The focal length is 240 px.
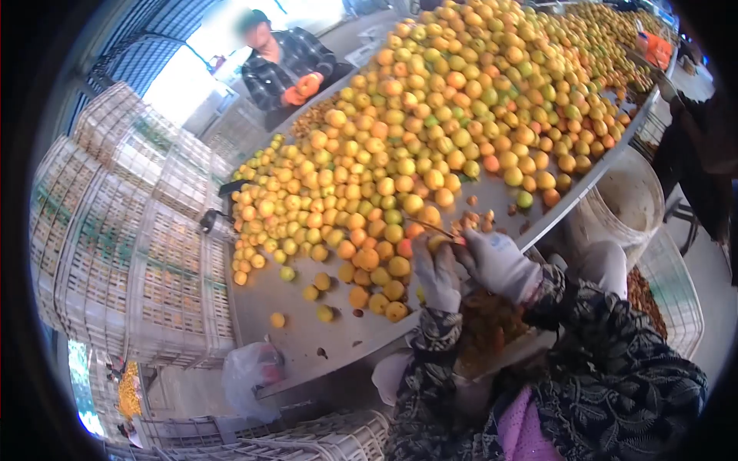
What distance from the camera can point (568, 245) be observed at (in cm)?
72.0

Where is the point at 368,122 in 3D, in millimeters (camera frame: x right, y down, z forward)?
(-54, -296, 588)

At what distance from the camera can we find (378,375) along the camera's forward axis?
38.1 centimetres

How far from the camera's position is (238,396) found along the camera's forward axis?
43.9cm

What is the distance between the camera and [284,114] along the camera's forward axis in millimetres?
953

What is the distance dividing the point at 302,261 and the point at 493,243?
1.754 ft

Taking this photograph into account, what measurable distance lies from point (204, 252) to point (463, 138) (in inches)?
36.25

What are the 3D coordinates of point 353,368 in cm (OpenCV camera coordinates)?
(-11.1, 43.0, 65.1)

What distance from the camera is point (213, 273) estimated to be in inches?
26.07

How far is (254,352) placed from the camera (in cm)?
50.2

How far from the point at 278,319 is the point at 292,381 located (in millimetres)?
177

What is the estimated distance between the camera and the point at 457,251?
1.100 ft

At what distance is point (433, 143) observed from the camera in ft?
1.873

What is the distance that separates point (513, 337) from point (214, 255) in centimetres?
107.6

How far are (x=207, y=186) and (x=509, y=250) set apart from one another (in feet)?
3.911

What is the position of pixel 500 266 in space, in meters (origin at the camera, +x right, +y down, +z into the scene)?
(0.155, 0.047, 0.299)

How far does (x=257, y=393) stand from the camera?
1.536 ft

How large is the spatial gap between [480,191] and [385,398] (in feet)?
1.665
